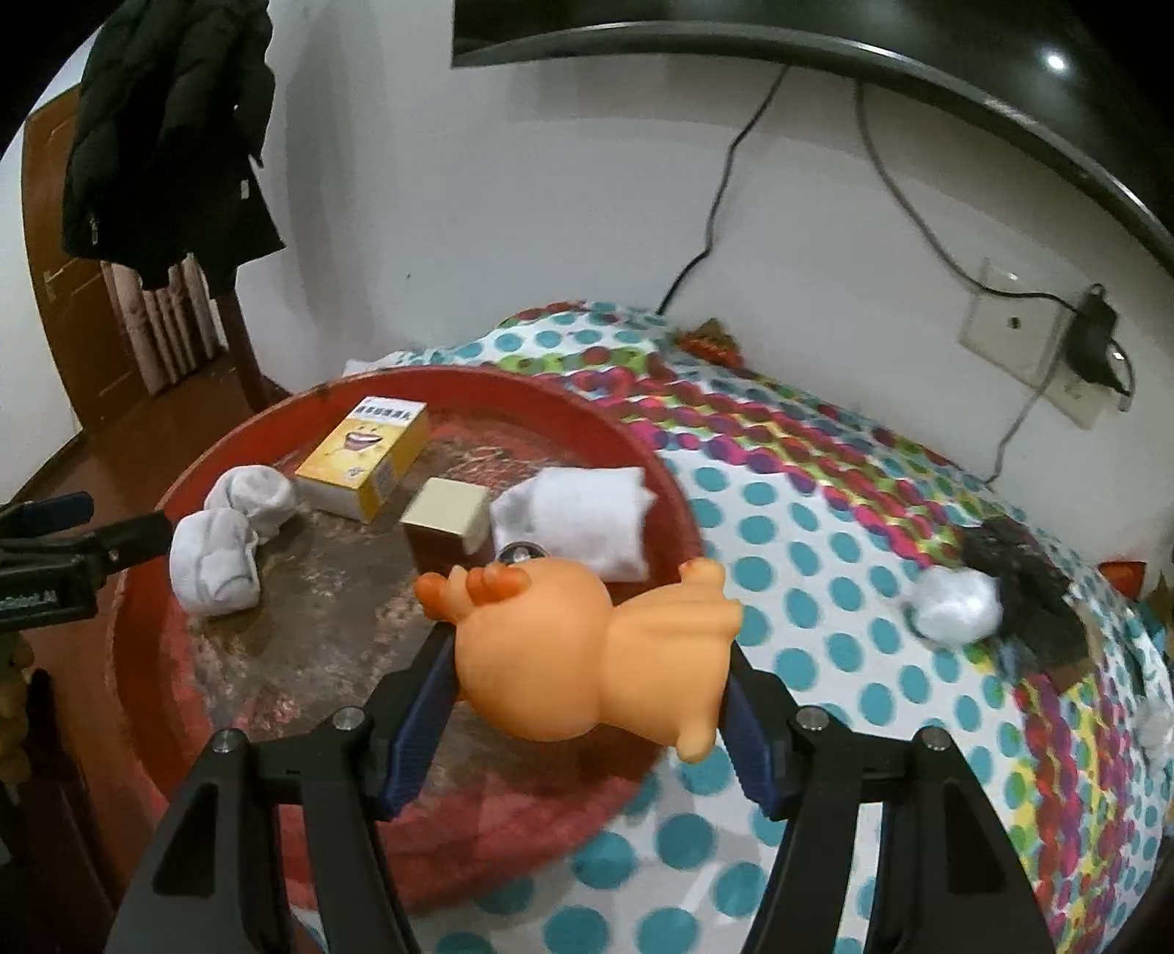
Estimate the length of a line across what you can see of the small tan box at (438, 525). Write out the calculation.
Actual span ≈ 3.6 cm
Edges: (400, 524), (490, 528)
Apparent span = sqrt((490 - 400)^2 + (528 - 524)^2) = 90 px
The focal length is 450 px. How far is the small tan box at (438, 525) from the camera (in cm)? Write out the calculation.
Depth = focal length * actual span / apparent span = 450 * 3.6 / 90 = 18.0 cm
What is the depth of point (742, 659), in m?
0.096
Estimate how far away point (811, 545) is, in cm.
25.0
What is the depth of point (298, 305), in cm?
93.5
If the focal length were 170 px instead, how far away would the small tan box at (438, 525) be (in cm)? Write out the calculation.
Depth = focal length * actual span / apparent span = 170 * 3.6 / 90 = 6.8 cm
